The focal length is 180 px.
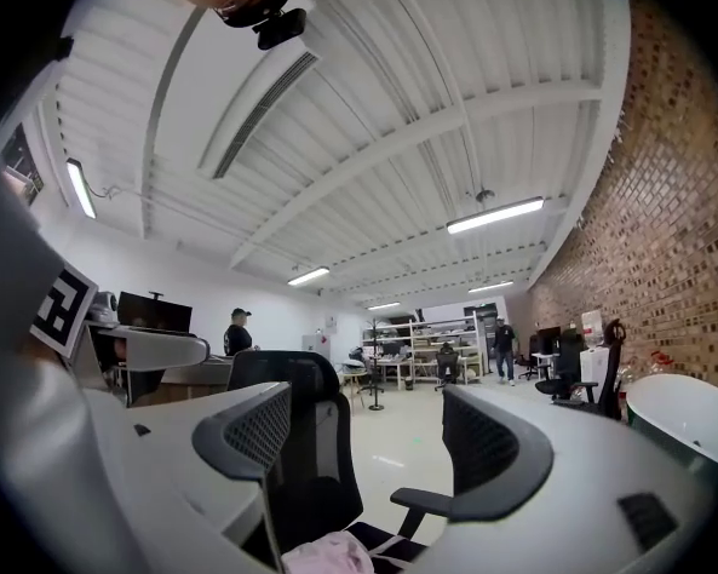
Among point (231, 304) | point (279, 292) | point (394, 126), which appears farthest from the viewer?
point (279, 292)

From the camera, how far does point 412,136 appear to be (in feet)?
4.04

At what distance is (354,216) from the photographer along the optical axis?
2.50 m

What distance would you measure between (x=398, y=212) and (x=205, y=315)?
154.01 inches

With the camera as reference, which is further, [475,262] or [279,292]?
[279,292]

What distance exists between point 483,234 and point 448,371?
121.33 inches

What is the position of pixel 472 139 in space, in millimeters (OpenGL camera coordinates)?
(906, 1213, -1096)

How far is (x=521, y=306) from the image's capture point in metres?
4.00

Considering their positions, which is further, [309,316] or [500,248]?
[309,316]

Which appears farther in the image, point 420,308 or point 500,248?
point 420,308

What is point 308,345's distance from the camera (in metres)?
4.42

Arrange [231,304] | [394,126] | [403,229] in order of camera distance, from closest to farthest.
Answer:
[394,126]
[403,229]
[231,304]

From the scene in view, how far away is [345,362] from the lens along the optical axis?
333.3cm

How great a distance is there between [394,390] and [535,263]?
5.07m

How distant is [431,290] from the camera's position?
5237 mm

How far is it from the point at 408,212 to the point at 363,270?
2.07m

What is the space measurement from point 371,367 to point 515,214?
186.09 inches

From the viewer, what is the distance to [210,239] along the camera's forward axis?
2.77 metres

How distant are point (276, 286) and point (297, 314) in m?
0.92

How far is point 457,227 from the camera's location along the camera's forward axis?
195.9 cm

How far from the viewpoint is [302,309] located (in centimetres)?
487.7

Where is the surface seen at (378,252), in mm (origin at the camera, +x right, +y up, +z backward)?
(363, 653, -3390)

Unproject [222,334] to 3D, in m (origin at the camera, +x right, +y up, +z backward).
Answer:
(-2.767, -0.940, -3.150)
